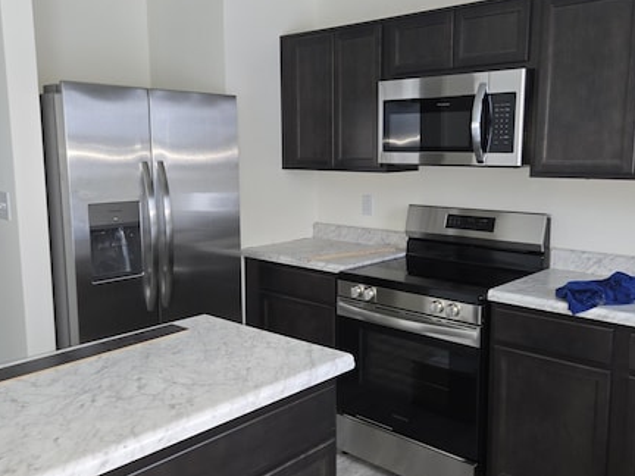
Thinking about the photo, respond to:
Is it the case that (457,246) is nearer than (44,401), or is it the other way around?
(44,401)

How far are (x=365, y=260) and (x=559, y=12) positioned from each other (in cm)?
146

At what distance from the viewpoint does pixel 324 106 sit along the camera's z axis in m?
3.51

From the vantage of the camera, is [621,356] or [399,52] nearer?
[621,356]

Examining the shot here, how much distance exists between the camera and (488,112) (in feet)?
9.00

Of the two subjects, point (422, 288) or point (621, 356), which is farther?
point (422, 288)

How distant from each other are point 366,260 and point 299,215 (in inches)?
33.7

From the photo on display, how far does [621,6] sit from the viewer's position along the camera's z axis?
2.39m

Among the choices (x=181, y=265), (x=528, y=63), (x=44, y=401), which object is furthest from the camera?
(x=181, y=265)

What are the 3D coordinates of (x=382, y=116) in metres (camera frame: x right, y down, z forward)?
(0.34, -0.63, 3.20)

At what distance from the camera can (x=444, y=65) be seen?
292 cm

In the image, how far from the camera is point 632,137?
2411 millimetres

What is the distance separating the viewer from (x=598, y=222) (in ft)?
9.32

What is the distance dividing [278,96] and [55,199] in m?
1.56

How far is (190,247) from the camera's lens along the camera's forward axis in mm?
3166

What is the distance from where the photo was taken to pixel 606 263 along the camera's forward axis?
110 inches

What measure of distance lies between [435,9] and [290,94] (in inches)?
40.2

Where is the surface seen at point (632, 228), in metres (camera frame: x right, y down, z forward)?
(1.39, -0.04, 2.75)

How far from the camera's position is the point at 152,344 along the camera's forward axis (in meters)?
1.79

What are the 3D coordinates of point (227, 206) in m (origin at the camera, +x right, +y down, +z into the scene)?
(-0.49, -0.17, 3.32)

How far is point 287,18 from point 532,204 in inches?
73.3

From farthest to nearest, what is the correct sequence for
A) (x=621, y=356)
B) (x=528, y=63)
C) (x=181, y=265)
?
1. (x=181, y=265)
2. (x=528, y=63)
3. (x=621, y=356)

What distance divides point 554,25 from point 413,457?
6.47ft
